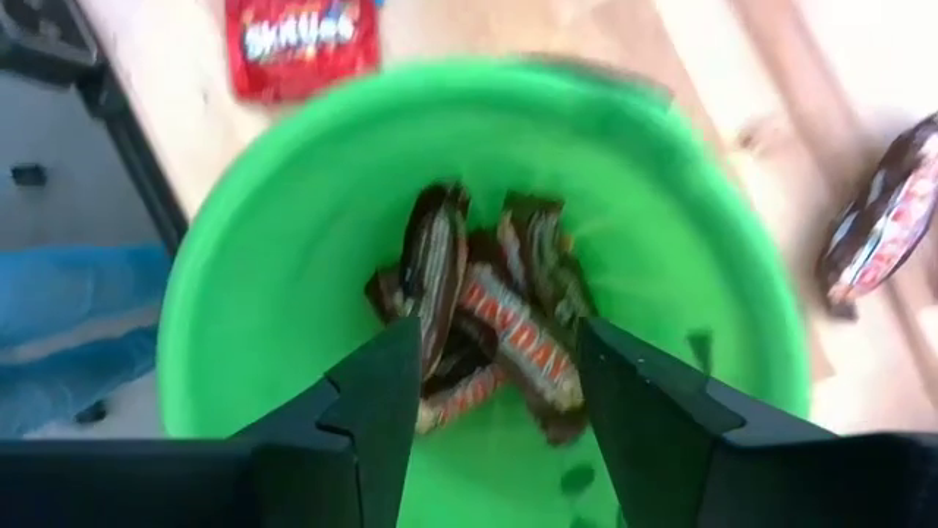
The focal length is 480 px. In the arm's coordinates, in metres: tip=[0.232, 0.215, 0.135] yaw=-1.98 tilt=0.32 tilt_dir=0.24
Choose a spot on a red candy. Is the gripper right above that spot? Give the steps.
Red candy: pixel (301, 43)
Spot straight below the gripper: (536, 280)
Error right in the picture ≈ -0.125 m
Error up in the picture ≈ 0.117 m
Picture right, in the arm's axes = (cos(yaw), sin(yaw)) = (cos(-1.98), sin(-1.98)) = (-0.398, -0.917)
Picture up, in the arm's axes = (-sin(yaw), cos(yaw)) = (0.917, -0.398)
Move = error right × picture right + error up × picture up = -0.125 × (-0.398, -0.917) + 0.117 × (0.917, -0.398) = (0.157, 0.068) m
Target = tip + move = (0.232, 0.215) + (0.157, 0.068) = (0.389, 0.283) m
Distance to move = √(0.157² + 0.068²) = 0.171 m
Lined up (within 0.02 m)? 0.171 ≥ 0.02, so no
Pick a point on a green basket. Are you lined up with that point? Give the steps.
Green basket: pixel (503, 125)
Spot straight below the gripper: (536, 280)
Error right in the picture ≈ -0.006 m
Error up in the picture ≈ 0.053 m
Picture right, in the arm's axes = (cos(yaw), sin(yaw)) = (cos(-1.98), sin(-1.98)) = (-0.398, -0.917)
Picture up, in the arm's axes = (-sin(yaw), cos(yaw)) = (0.917, -0.398)
Move = error right × picture right + error up × picture up = -0.006 × (-0.398, -0.917) + 0.053 × (0.917, -0.398) = (0.051, -0.016) m
Target = tip + move = (0.232, 0.215) + (0.051, -0.016) = (0.283, 0.199) m
Distance to move = √(0.051² + (-0.016)²) = 0.053 m
Lined up (within 0.02 m)? 0.053 ≥ 0.02, so no
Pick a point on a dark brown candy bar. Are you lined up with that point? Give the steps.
Dark brown candy bar: pixel (881, 226)
Spot straight below the gripper: (536, 280)
Error right in the picture ≈ 0.146 m
Error up in the picture ≈ 0.024 m
Picture right, in the arm's axes = (cos(yaw), sin(yaw)) = (cos(-1.98), sin(-1.98)) = (-0.398, -0.917)
Picture up, in the arm's axes = (-sin(yaw), cos(yaw)) = (0.917, -0.398)
Move = error right × picture right + error up × picture up = 0.146 × (-0.398, -0.917) + 0.024 × (0.917, -0.398) = (-0.036, -0.143) m
Target = tip + move = (0.232, 0.215) + (-0.036, -0.143) = (0.196, 0.072) m
Distance to move = √((-0.036)² + (-0.143)²) = 0.147 m
Lined up (within 0.02 m)? 0.147 ≥ 0.02, so no
